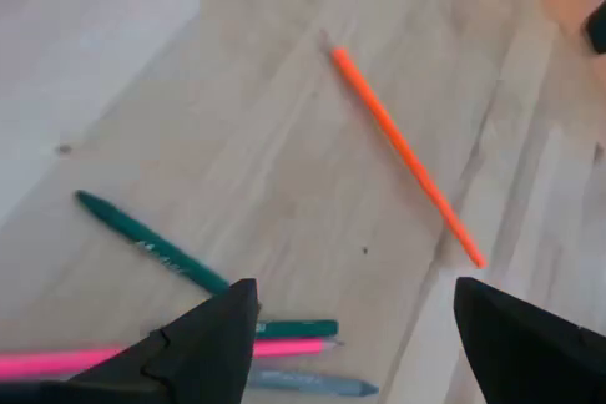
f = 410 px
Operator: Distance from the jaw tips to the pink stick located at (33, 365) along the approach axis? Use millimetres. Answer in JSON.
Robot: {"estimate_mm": 18}
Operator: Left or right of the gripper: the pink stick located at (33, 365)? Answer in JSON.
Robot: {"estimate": "left"}
